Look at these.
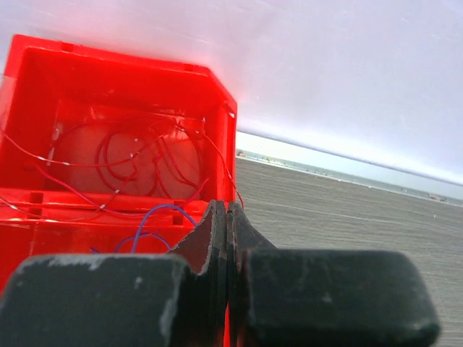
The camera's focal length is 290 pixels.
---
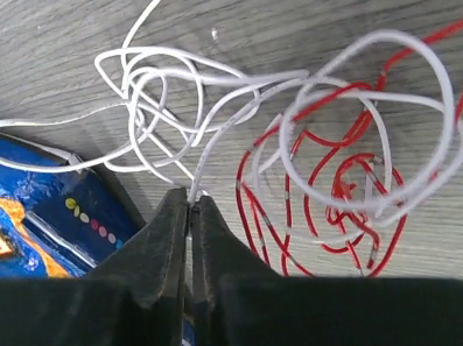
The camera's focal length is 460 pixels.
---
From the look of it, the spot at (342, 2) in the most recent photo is 11.8cm from the camera.
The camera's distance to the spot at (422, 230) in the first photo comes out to 35.4cm.
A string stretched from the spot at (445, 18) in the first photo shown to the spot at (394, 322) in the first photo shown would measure 19.8cm.
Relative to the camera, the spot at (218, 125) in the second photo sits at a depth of 17.0cm.
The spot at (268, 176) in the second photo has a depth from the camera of 17.5cm.
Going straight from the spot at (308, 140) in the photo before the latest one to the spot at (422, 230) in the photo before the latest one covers 18.8cm.
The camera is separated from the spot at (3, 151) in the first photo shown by 18.5cm.
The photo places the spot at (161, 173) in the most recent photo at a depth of 21.1cm.
